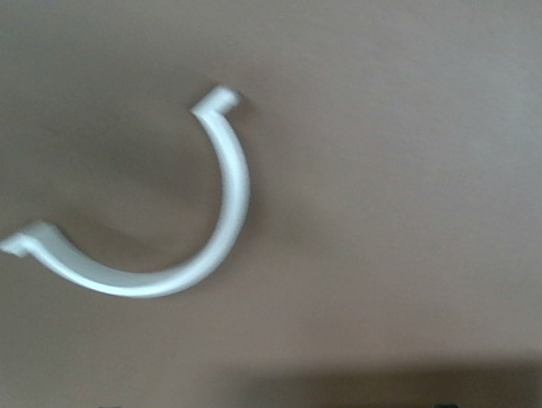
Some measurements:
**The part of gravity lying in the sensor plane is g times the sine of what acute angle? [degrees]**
15°.

